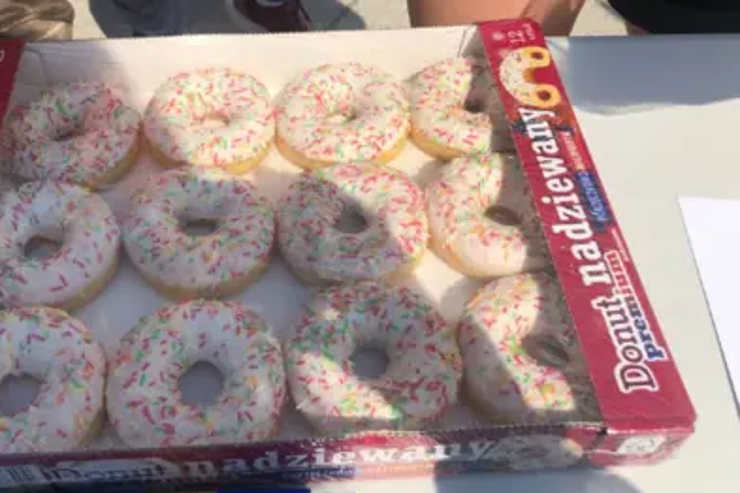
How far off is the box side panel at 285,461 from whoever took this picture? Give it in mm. Its depth is about 577 mm.
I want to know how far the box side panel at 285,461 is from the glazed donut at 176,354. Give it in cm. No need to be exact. Roughly 9 cm.
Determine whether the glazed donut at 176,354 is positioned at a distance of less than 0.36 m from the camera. no
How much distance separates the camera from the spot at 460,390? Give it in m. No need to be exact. 0.64 m.
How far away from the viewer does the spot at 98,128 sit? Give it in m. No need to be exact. Roughly 0.73 m.
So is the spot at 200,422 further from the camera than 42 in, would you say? no
